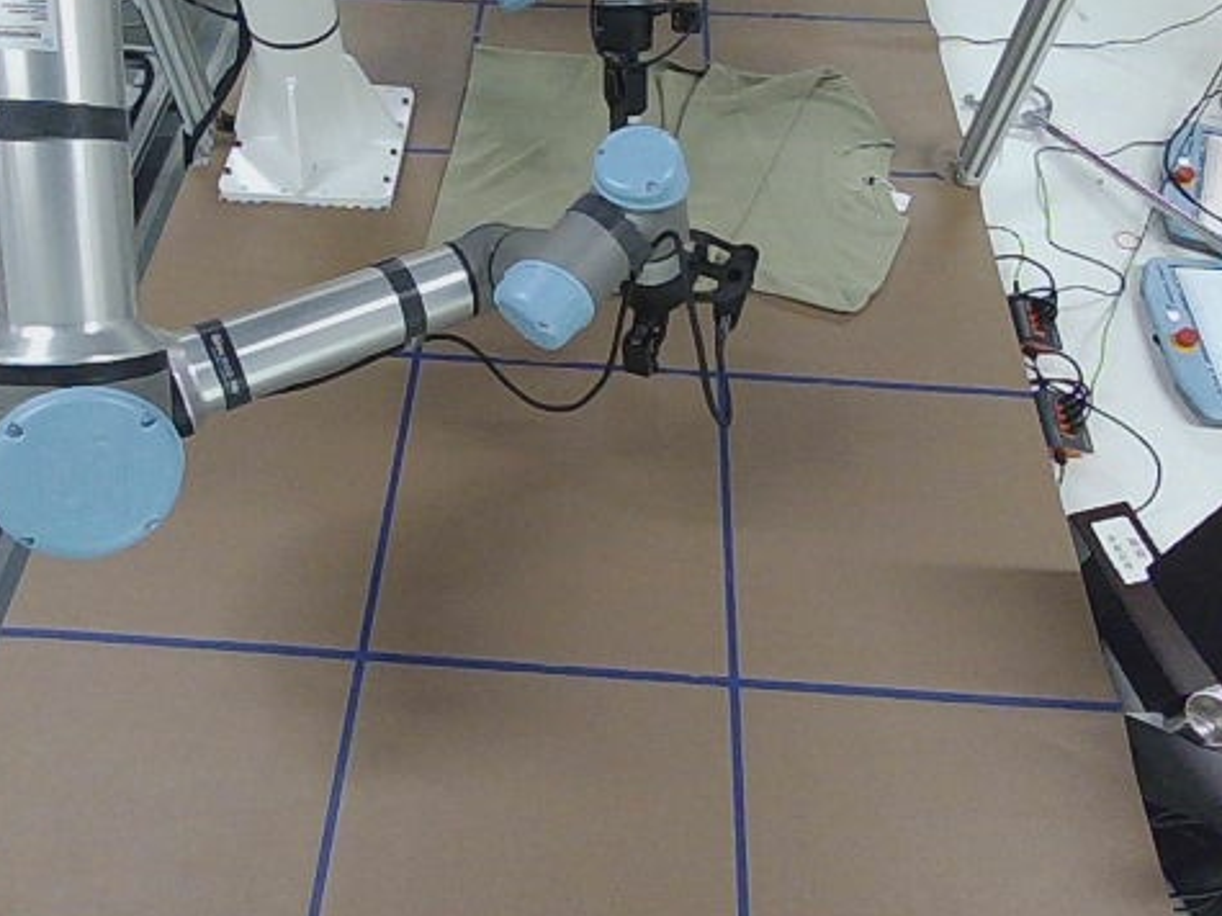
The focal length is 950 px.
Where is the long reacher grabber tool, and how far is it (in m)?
(1038, 114), 1.686 m
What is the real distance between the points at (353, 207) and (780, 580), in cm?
80.3
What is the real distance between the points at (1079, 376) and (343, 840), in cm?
111.4
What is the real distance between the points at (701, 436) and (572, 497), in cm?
18.4
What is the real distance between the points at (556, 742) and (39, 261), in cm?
66.8
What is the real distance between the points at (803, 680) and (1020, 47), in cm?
86.9
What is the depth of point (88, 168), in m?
0.583
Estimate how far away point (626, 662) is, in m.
1.017
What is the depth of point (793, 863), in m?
0.906
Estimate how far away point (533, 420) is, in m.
1.191
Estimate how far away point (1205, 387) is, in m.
1.305
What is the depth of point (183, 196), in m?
1.409
